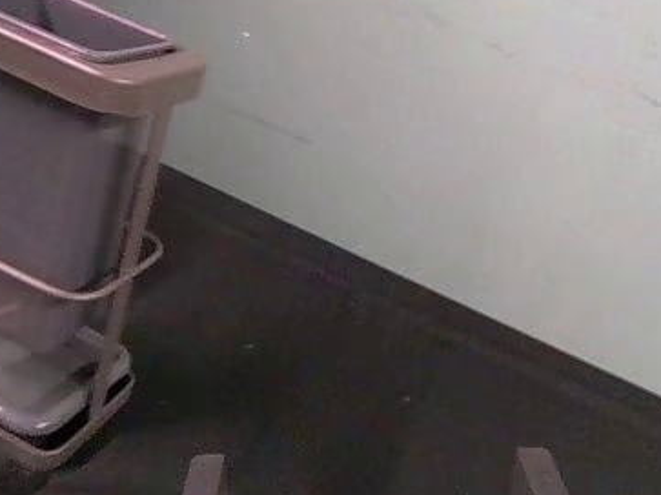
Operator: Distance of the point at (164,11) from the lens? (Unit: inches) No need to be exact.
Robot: Approx. 32 in.
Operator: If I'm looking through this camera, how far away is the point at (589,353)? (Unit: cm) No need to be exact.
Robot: Approx. 82 cm.
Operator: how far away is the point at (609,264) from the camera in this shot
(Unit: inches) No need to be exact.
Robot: Approx. 30 in.
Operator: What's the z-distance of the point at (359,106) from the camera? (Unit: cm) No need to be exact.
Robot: Approx. 79 cm.
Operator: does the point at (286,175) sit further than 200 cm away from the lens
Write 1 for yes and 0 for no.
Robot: 0
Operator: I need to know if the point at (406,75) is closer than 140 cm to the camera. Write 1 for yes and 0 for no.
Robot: 1
